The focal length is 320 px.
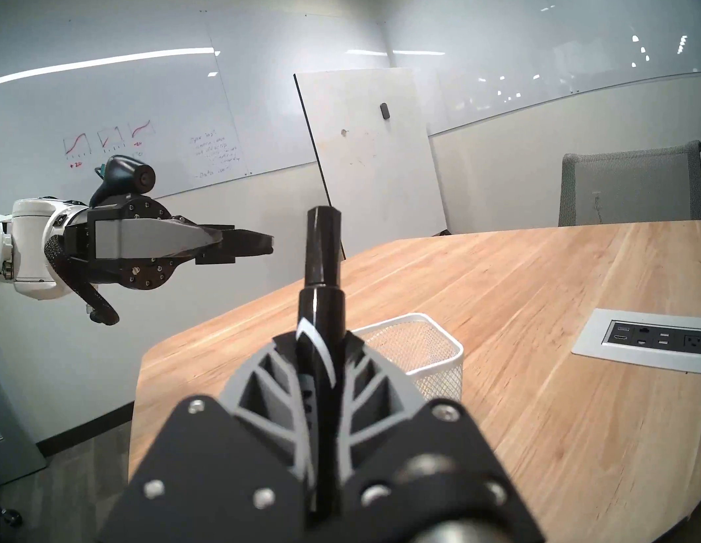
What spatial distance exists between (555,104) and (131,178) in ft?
8.875

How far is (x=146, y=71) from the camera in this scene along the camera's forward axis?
1.624m

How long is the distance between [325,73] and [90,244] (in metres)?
2.408

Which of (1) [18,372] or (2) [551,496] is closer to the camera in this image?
(2) [551,496]

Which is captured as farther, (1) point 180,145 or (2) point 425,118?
(2) point 425,118

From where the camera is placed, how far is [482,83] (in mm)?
2394

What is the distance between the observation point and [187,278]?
1907mm

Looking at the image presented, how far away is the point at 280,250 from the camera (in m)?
2.287

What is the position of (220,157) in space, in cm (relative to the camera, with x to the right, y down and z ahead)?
(-84.0, -75.0, 196.5)

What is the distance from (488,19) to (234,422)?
305.5 centimetres

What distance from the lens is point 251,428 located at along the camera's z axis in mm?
73

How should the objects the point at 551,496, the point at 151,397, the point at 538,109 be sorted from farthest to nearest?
the point at 538,109, the point at 151,397, the point at 551,496

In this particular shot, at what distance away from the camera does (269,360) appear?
3.82 inches

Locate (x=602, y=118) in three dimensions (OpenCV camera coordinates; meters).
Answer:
(1.699, -0.994, 1.899)

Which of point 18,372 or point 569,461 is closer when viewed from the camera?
point 569,461

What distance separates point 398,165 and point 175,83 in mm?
1748

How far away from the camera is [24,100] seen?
48.07 inches

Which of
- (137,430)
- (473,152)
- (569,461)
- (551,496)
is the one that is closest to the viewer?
(551,496)

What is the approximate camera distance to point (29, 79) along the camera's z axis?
3.990 feet

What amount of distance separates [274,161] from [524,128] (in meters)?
1.885

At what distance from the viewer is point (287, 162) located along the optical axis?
7.460 ft

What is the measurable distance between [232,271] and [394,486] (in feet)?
7.153

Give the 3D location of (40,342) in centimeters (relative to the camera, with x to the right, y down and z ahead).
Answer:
(-170.0, 41.7, 142.3)
